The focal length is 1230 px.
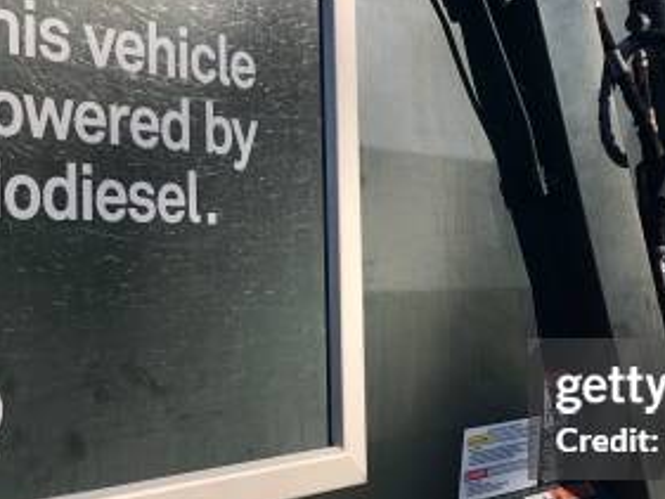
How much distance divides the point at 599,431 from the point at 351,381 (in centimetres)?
89

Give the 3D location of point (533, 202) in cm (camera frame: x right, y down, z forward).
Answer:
(43, -10, 260)

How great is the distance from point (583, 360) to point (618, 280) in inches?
7.6

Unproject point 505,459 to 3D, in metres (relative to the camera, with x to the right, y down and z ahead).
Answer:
(0.35, 0.43, 2.49)

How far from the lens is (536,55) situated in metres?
2.57

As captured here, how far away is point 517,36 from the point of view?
8.43ft

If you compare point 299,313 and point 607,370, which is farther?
point 607,370

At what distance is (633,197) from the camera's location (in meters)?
2.80

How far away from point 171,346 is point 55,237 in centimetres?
25

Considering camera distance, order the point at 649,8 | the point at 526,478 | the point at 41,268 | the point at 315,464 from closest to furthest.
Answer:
the point at 41,268 < the point at 315,464 < the point at 526,478 < the point at 649,8

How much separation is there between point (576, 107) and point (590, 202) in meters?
0.21

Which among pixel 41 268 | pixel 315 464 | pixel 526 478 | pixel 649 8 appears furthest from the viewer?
pixel 649 8

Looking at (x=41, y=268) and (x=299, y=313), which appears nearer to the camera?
(x=41, y=268)

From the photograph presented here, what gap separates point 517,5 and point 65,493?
1.46 metres

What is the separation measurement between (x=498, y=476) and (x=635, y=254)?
632 mm

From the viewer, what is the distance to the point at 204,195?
1828mm

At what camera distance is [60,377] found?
162cm

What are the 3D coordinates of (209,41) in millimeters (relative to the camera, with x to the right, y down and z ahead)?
(-183, -311, 1841)

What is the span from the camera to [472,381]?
242 centimetres

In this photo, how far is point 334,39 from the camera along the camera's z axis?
2.05 m

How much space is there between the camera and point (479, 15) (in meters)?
2.51

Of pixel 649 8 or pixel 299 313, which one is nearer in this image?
pixel 299 313

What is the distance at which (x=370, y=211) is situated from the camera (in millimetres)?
2198
